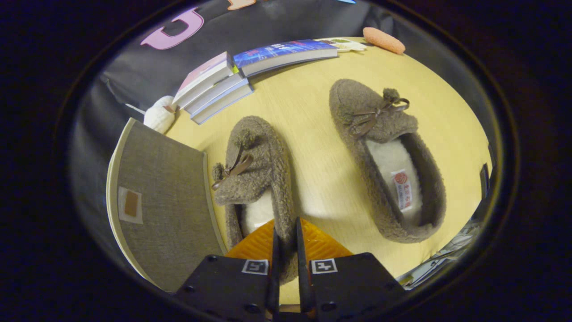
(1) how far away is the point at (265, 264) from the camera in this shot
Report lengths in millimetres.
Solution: Depth: 66 mm.
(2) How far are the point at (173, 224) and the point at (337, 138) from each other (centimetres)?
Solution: I get 27.3 cm.
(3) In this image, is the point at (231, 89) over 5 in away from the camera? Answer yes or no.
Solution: yes
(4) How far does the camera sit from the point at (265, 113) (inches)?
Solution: It's 10.2 in away.
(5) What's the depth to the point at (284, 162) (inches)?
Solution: Close to 6.6 in.
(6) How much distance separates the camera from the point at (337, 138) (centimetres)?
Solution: Roughly 20.8 cm from the viewpoint.
